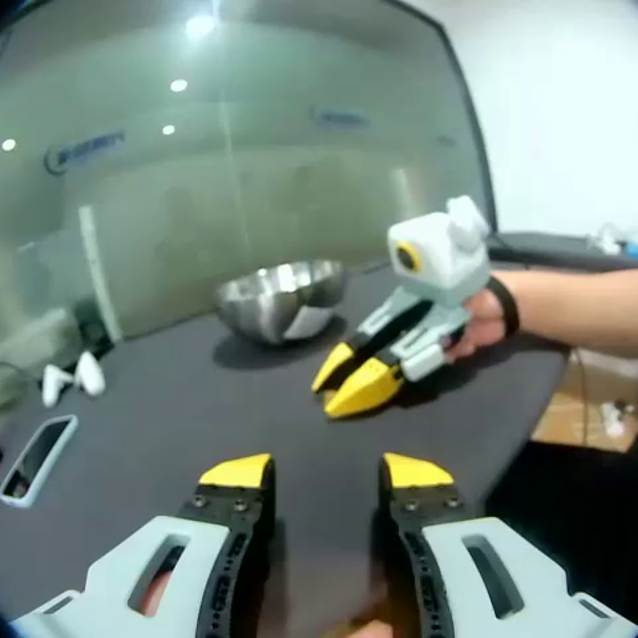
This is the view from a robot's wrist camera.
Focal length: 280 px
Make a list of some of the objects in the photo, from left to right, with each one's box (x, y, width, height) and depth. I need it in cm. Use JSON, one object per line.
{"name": "silver metal bowl", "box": [215, 261, 131, 83], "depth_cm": 30.9}
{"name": "black wristband", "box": [485, 276, 35, 60], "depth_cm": 23.0}

